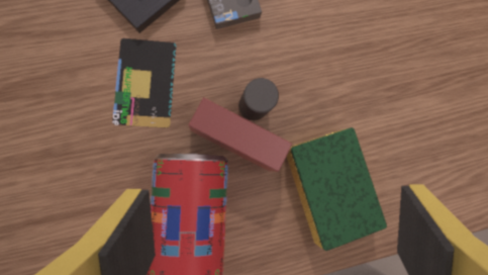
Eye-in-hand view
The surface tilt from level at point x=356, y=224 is 0 degrees.
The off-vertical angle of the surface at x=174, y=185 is 69 degrees.
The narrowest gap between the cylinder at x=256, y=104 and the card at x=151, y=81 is 2.6 in.
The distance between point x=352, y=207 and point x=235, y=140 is 5.1 in.
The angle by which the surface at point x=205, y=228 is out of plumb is 61 degrees.
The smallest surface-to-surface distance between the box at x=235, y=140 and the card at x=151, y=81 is 0.8 in.
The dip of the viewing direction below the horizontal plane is 84 degrees.
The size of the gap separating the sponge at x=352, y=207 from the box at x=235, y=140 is 0.2 in.
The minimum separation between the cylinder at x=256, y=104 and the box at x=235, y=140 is 0.4 in.
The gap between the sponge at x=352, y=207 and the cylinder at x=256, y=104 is 1.5 in.
